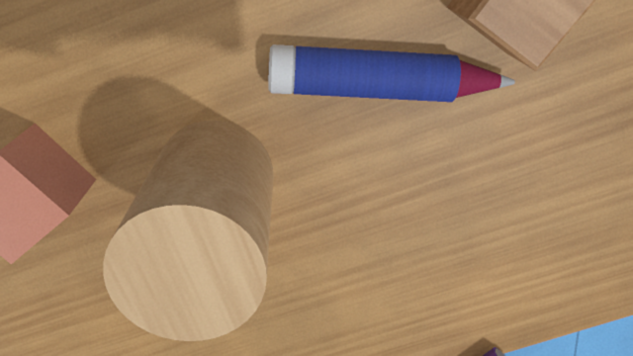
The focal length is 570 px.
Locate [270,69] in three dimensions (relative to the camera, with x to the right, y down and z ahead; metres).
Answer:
(-0.017, -0.039, 0.207)

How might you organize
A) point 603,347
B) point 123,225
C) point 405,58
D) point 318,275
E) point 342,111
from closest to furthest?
1. point 123,225
2. point 405,58
3. point 342,111
4. point 318,275
5. point 603,347

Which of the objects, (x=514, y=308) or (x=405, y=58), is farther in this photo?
(x=514, y=308)

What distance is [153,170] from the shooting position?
0.656ft

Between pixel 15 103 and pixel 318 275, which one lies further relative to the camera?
pixel 318 275

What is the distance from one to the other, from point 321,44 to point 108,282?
4.61 inches

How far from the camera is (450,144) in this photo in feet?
0.790

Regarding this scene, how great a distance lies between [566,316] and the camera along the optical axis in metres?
0.281

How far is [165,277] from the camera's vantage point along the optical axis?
0.172 m

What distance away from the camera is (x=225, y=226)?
165 mm

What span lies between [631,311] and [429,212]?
0.120m

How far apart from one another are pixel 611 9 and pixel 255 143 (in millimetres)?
149

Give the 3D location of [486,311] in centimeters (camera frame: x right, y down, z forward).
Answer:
(8.3, 6.6, 27.8)

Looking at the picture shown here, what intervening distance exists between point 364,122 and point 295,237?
6.2 cm

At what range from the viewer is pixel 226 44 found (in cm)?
22.0

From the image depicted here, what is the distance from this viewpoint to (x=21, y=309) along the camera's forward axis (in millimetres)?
266

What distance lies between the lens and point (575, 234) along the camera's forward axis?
0.262 m
